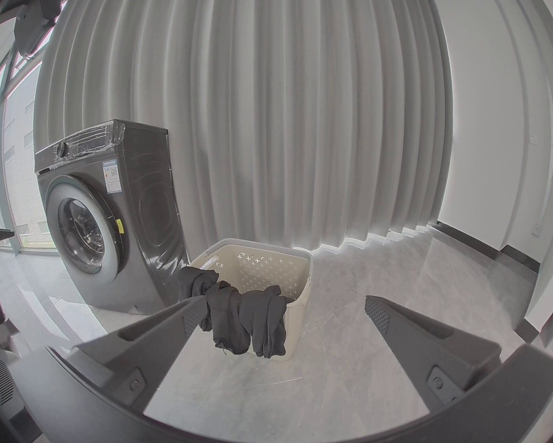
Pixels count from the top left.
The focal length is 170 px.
Operator: What is the range offset of pixel (377, 172) behind the laundry basket at (299, 275), in cm? Reply in plain English.
Robot: The camera's distance to pixel (377, 172) is greater than its distance to the laundry basket at (299, 275) by 44.2 centimeters.
Operator: Tell me how far into the scene pixel (419, 85) sits, measured from the camera. (Unit: cm) Reply in plain English.
Robot: Looking through the camera, pixel (419, 85) is about 81.6 centimeters away.
Operator: Pixel (144, 154) is how far from the camera, in cm? Reply in plain English.
Robot: Pixel (144, 154) appears at a camera distance of 57.0 centimeters.
Operator: please estimate depth for pixel (191, 228)
(Unit: cm) Reply in plain English.
Robot: Pixel (191, 228) lies at roughly 98.7 centimeters from the camera.
Operator: Does pixel (189, 116) or pixel (387, 141) sit farther from the camera? Reply in plain English.
Robot: Between pixel (189, 116) and pixel (387, 141), the more distant from the lens is pixel (387, 141).
Operator: is the camera less than 50 centimeters away from pixel (229, 139)
Answer yes or no.
Robot: no
Operator: How far is it from pixel (189, 116) over to the laundry basket at (299, 275), in cm? Reply in plain English.
Robot: distance from pixel (189, 116) to the laundry basket at (299, 275) is roughly 95.7 centimeters
